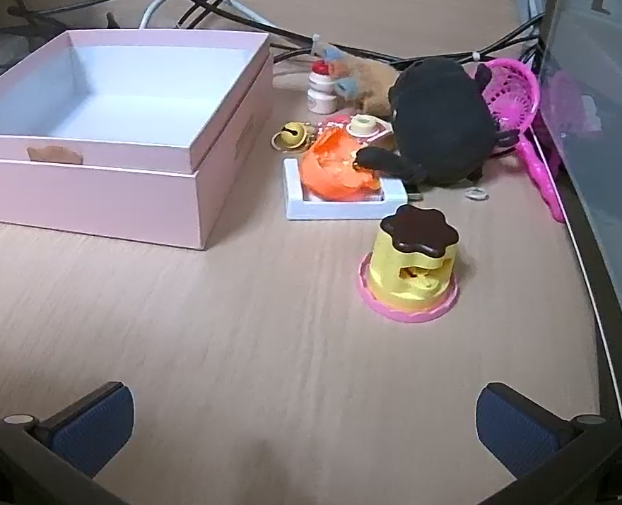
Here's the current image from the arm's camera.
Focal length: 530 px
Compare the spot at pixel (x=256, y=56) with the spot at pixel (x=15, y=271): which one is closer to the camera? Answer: the spot at pixel (x=15, y=271)
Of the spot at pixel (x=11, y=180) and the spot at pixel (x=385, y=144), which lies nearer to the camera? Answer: the spot at pixel (x=11, y=180)
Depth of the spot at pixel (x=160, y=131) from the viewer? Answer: roughly 39.9 centimetres
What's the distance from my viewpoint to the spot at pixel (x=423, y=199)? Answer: roughly 35.2 centimetres
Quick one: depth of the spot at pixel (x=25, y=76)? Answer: roughly 37.0 centimetres
